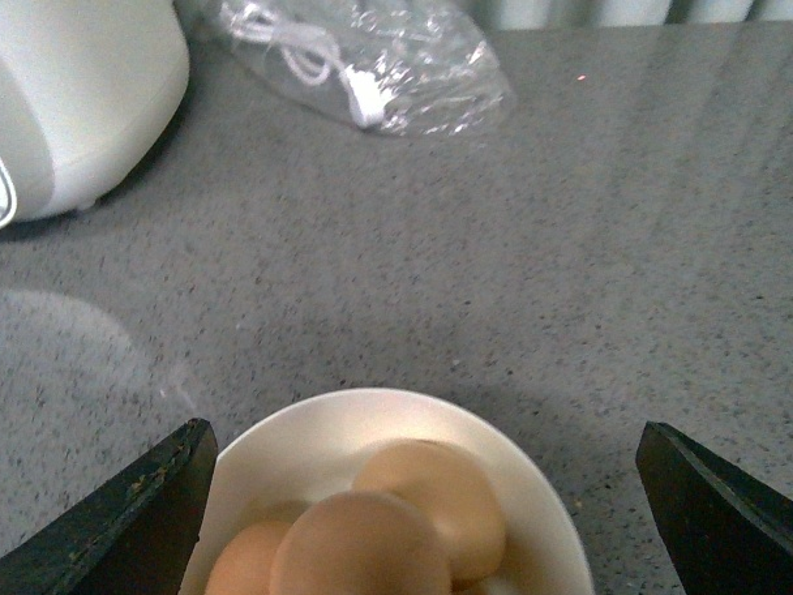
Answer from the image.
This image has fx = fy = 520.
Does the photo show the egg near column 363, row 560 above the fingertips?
no
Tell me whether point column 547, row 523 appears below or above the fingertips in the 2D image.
below
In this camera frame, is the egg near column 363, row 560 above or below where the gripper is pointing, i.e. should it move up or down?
down
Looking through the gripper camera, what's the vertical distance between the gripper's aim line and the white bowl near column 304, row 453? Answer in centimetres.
6 down
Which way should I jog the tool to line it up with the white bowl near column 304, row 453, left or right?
left
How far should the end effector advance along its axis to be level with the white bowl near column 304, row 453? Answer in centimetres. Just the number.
5
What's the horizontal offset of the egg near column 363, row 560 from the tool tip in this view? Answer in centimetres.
1 left
